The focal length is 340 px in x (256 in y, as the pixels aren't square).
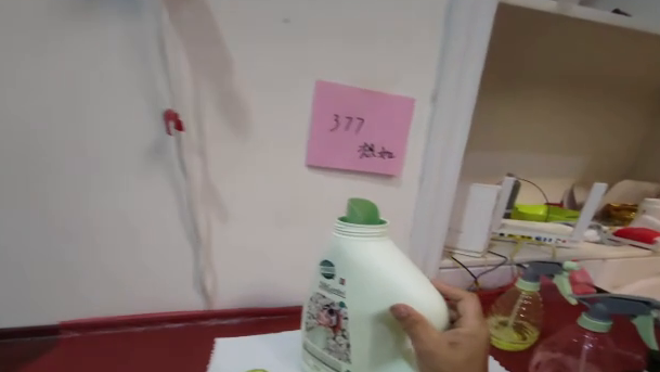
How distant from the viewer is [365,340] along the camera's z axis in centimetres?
30.0

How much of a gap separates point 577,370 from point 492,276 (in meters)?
0.28

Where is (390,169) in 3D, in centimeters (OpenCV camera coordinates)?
(9.0, -3.0, 52.0)

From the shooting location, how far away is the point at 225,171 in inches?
19.30

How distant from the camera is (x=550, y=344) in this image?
0.35m

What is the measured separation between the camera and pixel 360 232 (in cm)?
32.7

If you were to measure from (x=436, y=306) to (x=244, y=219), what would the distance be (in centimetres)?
32.0

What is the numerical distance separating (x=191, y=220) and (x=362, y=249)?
288mm

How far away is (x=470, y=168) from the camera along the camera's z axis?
3.654 ft

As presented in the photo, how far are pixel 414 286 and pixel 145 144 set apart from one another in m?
0.41

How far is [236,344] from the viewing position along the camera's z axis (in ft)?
1.46

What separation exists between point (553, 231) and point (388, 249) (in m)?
0.64

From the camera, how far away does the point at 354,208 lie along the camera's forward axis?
1.096ft

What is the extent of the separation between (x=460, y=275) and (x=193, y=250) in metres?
0.45

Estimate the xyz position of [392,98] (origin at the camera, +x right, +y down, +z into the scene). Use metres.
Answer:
(0.086, -0.148, 0.502)

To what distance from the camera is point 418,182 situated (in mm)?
531

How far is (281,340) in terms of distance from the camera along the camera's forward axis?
44.7 centimetres

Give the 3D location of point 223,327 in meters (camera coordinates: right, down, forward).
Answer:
(-0.170, 0.290, 0.502)
